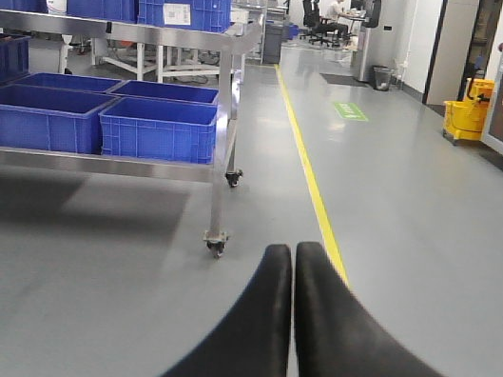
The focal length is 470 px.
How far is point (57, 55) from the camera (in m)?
2.529
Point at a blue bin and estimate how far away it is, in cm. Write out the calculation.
Position in the image: (140, 127)
Endpoints: (102, 124), (214, 134)
Apparent size = √((214 - 102)² + (134 - 124)²) = 112 px
Actual size ≈ 39.1 cm
Depth = focal length × actual size / apparent size = 470 × 39.1 / 112 = 164.1 cm
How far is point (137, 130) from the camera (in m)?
1.681
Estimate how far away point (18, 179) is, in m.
2.272
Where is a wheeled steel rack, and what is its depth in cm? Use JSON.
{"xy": [233, 46], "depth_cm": 154.6}
